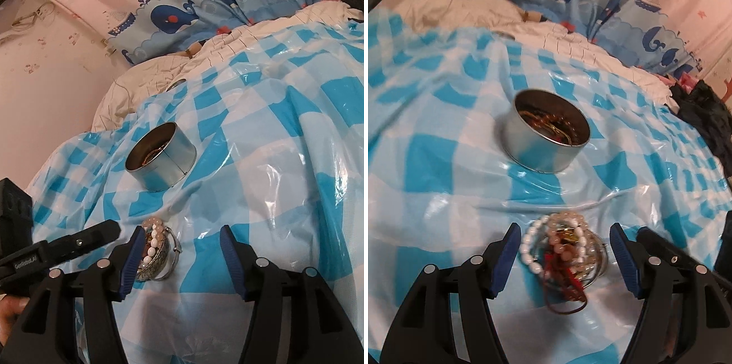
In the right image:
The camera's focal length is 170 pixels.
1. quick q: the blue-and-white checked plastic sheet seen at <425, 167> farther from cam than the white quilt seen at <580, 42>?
No
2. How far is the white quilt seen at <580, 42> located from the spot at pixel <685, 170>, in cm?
Best guess: 76.6 centimeters.
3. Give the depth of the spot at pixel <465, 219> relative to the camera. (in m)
0.135 meters.
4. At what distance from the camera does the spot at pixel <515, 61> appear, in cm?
Its depth is about 33.1 centimeters.
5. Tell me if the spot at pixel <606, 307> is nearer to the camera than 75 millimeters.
No
